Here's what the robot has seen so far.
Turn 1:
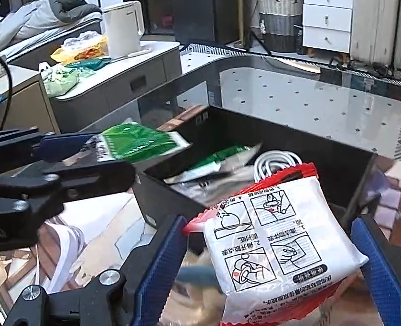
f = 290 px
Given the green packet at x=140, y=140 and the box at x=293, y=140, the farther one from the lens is the box.
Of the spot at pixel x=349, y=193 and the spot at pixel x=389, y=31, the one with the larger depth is the spot at pixel x=389, y=31.
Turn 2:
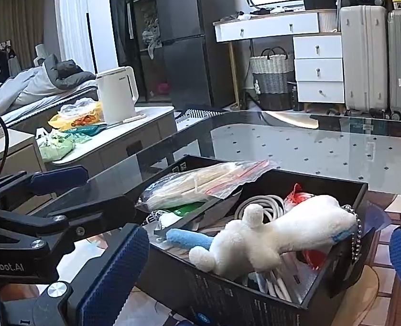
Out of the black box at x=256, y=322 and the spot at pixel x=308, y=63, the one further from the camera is the spot at pixel x=308, y=63.
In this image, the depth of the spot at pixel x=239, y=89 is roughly 98 in.
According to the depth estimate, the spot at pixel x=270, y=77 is 82 in from the camera.
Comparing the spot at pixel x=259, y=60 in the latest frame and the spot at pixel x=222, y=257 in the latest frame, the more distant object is the spot at pixel x=259, y=60 in the latest frame.
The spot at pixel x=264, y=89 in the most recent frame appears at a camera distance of 87 in.
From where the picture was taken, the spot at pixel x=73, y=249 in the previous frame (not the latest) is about 10 in away.
